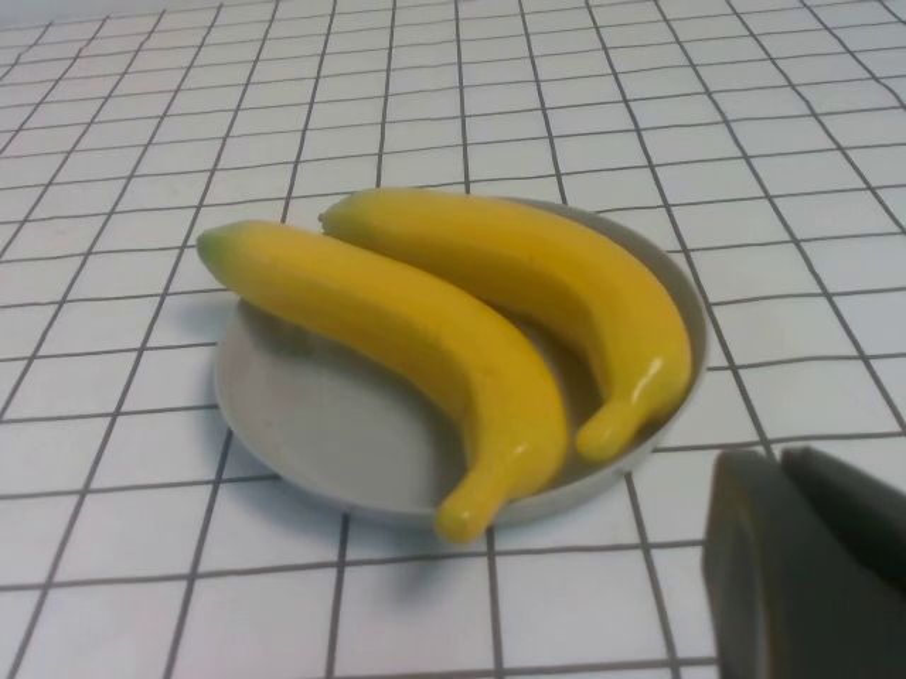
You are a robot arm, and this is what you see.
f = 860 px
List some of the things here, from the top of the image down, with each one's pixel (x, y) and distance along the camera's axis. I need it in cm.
- yellow banana: [559, 273], 32.1 cm
- yellow banana: [506, 402], 27.5 cm
- gray plate: [334, 423], 32.5 cm

